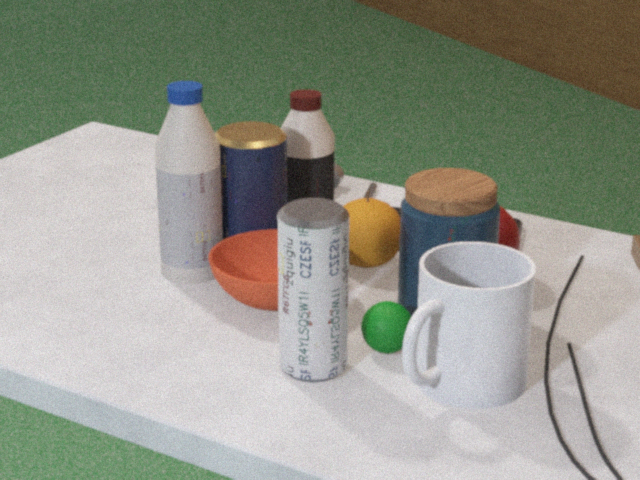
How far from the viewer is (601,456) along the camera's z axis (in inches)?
34.01

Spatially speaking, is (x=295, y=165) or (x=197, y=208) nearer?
(x=197, y=208)

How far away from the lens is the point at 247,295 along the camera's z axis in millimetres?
1037

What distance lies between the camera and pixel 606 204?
3.411m

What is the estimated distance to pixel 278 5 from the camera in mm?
5556

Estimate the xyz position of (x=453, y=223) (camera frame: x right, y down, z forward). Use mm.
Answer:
(105, -13, 989)

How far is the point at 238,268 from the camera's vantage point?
1.110m

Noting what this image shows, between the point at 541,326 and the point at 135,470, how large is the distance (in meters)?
1.345

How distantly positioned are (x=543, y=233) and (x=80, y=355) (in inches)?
18.82

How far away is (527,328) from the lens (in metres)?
0.920

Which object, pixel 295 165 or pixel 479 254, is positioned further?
pixel 295 165

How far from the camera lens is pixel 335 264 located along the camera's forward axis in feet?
3.018

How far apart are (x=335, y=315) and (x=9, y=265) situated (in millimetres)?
367

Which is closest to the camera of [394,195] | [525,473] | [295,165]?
[525,473]

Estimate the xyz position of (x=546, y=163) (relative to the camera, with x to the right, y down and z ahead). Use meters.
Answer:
(0.670, -0.226, 3.706)

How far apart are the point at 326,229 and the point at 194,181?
0.693ft

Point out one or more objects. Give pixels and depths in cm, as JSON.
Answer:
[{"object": "can", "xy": [252, 176], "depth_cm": 110.7}]

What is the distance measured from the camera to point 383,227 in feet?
3.660
